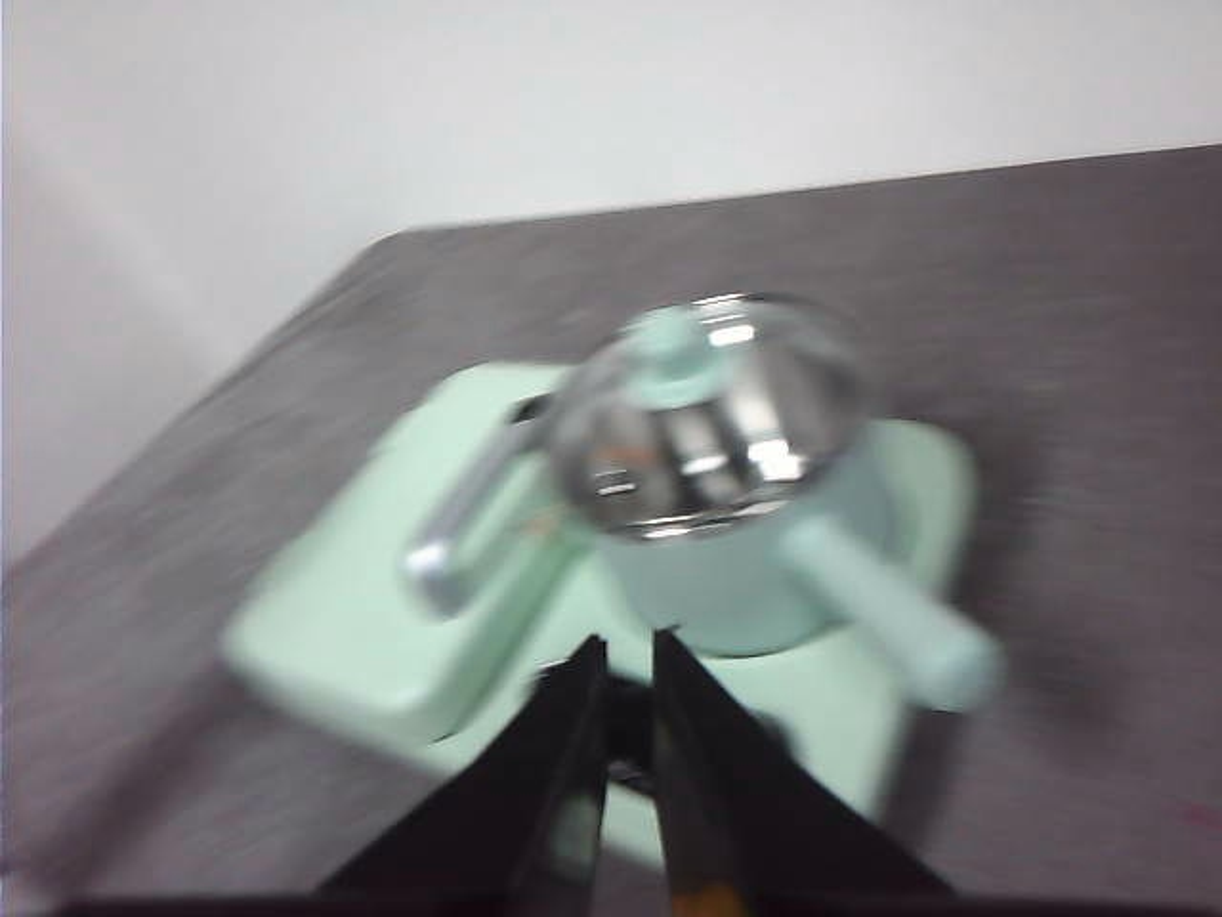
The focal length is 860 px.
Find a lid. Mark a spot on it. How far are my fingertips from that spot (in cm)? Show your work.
Where the fingertips would meet: at (633, 662), depth ≈ 12.3 cm
Lid: at (718, 402), depth ≈ 36.8 cm
Forward = object depth − fingertip depth = 36.8 − 12.3 = 24.5 cm
Right of the fingertips ≈ 3.9 cm
Down from the fingertips ≈ -5.3 cm
Straight-line distance = √(forward² + right² + down²) = √(24.5² + 3.9² + (-5.3)²) = 25.4 cm
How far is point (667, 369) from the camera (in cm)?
37.0
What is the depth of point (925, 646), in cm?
28.6
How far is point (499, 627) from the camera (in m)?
0.427
